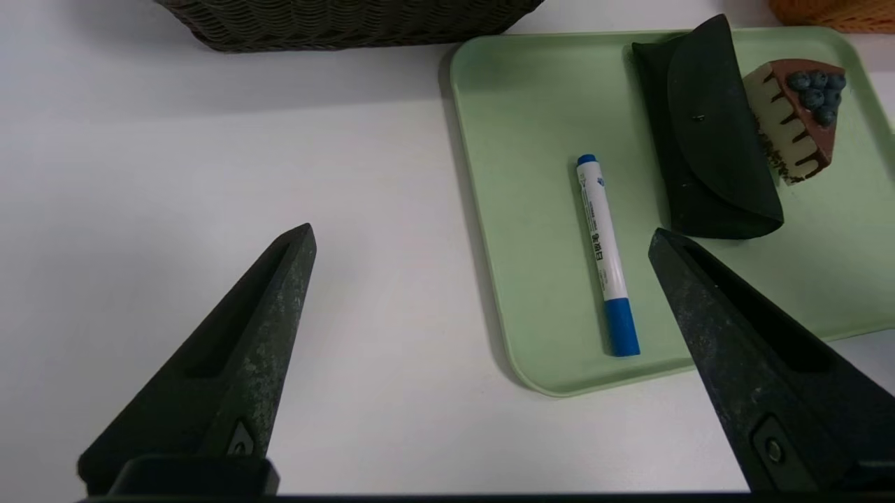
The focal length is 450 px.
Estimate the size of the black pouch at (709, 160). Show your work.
Actual size: about 16.5 cm
Opposite edges: (674, 37), (732, 238)
Size in the image = sqrt((732 - 674)^2 + (238 - 37)^2) = 209 px
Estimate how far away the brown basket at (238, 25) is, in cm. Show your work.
Actual size: about 22.3 cm
Opposite edges: (186, 25), (511, 25)
Size in the image = 511 - 186 = 325 px
Distance from the camera = focal length * actual size / size in the image = 450 * 22.3 / 325 = 30.9 cm
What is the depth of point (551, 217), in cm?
32.4
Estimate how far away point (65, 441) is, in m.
0.243
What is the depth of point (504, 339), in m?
0.290
